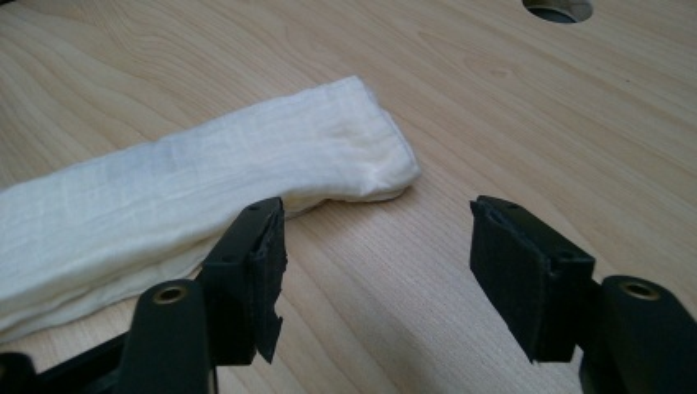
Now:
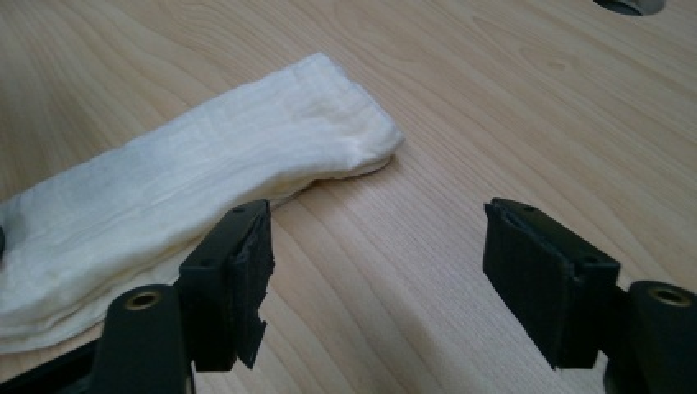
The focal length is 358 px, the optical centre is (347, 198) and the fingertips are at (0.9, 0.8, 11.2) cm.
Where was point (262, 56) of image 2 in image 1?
[216, 82]
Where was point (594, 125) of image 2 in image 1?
[535, 127]
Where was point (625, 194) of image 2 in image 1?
[566, 190]
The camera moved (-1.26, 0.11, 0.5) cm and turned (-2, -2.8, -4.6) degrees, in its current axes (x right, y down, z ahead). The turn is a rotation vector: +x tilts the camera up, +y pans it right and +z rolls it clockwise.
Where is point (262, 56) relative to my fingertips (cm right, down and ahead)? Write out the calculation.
In image 1: (216, 82)
Lens distortion: small
Corrected for the turn = (216, 82) rotated by (2, 2.8, 4.6) degrees = (244, 61)
Shift in x = 244 − 262 = -18 px
Pixels from centre = 244 − 347 = -103 px
Depth = (focal length × move right − pixels from centre × move ahead) ÷ shift = (358 × (-1.26) − (-103) × 0.5) ÷ (-18) = (-451.08 − (-51.5)) ÷ (-18) = -399.58 ÷ (-18) = 22.2 cm
Right of the camera = (x − centre x) × depth ÷ focal length = (262 − 347) × 22.2 ÷ 358 = -5.3 cm
Down from the camera = (y − centre y) × depth ÷ focal length = (56 − 198) × 22.2 ÷ 358 = -8.8 cm
Offset = (right, down, depth) − fingertips = (-5.3, -8.8, 22.2) − (0.9, 0.8, 11.2) = (-6.2, -9.6, 11.0) cm
Is that point where the fingertips would close? no
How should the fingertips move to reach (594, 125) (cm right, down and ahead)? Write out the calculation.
In image 1: (535, 127)
Lens distortion: small
Corrected for the turn = (535, 127) rotated by (2, 2.8, 4.6) degrees = (565, 128)
Shift in x = 565 − 594 = -29 px
Pixels from centre = 565 − 347 = 218 px
Depth = (focal length × move right − pixels from centre × move ahead) ÷ shift = (358 × (-1.26) − 218 × 0.5) ÷ (-29) = (-451.08 − 109) ÷ (-29) = -560.08 ÷ (-29) = 19.3 cm
Right of the camera ≈ 13.5 cm
Down from the camera ≈ -4.0 cm
Offset = (right, down, depth) − fingertips = (13.5, -4.0, 19.3) − (0.9, 0.8, 11.2) = (12.6, -4.8, 8.1) cm
Is that point where the fingertips would close? no
